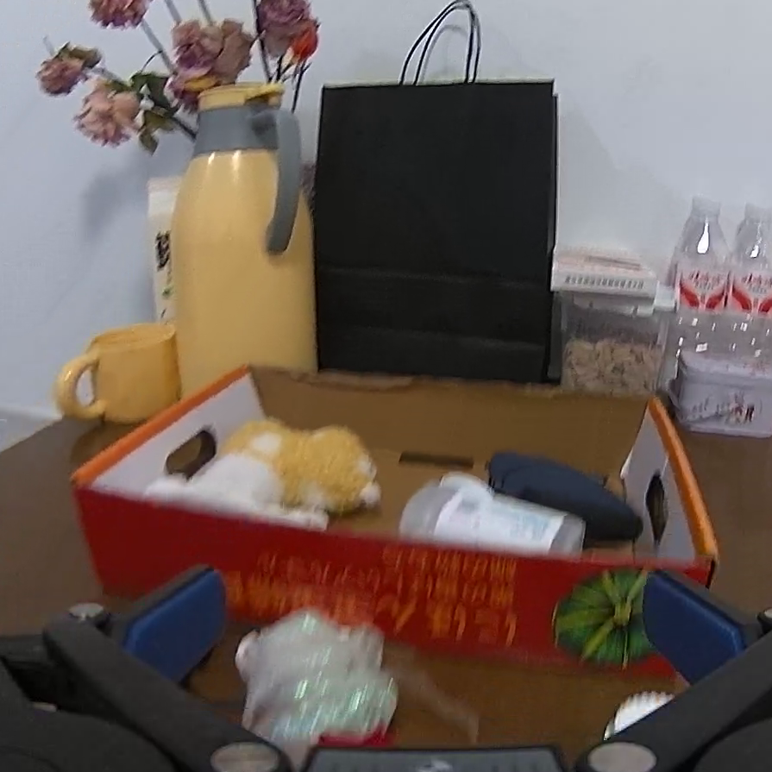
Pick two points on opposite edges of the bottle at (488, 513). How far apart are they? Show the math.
Physical span ≈ 8.7 cm
Edges: (406, 503), (584, 526)
Span in the image = sqrt((584 - 406)^2 + (526 - 503)^2) = 179 px
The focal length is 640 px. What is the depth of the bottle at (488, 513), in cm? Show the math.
Distance = focal length * physical span / span in the image = 640 * 8.7 / 179 = 31.1 cm
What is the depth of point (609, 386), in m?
0.61
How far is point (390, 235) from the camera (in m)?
0.64
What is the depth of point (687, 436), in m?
0.58
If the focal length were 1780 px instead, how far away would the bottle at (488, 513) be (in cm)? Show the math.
Distance = focal length * physical span / span in the image = 1780 * 8.7 / 179 = 86.5 cm
